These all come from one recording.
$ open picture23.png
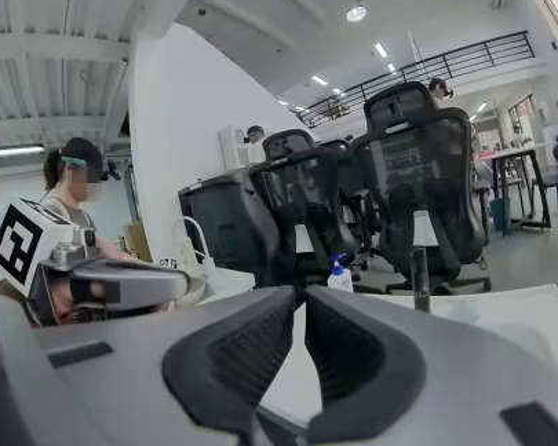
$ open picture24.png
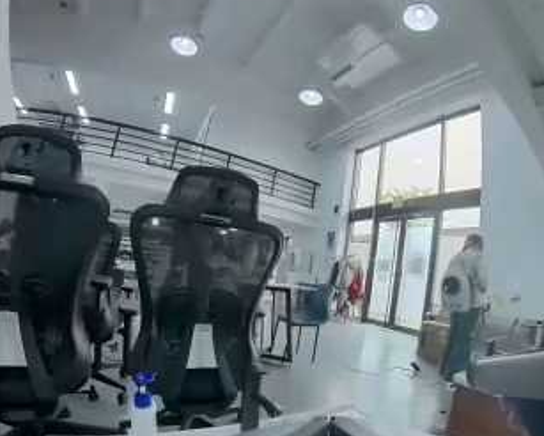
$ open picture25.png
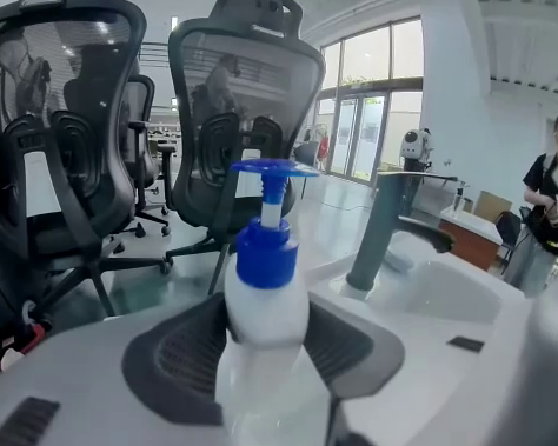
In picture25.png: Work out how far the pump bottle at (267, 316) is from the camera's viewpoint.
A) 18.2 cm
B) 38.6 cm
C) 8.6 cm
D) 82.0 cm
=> C
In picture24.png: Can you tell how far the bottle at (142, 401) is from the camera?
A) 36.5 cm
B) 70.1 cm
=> A
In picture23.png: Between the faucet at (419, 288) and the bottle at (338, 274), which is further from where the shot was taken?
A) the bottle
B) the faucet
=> A
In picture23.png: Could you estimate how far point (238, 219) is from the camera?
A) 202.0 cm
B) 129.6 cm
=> B
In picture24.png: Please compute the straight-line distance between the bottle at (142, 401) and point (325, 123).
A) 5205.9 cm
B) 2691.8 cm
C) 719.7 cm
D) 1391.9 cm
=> C
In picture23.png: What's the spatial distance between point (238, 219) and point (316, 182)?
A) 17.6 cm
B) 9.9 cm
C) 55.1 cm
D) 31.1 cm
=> C
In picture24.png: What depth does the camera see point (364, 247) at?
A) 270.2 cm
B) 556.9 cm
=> B
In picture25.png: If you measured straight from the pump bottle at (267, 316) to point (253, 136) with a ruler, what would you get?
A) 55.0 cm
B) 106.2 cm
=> A
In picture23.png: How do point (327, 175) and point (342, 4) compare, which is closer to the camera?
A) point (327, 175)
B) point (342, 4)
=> A
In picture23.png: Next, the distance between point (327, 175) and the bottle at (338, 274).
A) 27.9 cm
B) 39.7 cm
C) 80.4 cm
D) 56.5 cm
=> D
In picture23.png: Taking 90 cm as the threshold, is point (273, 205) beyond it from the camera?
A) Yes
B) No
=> A
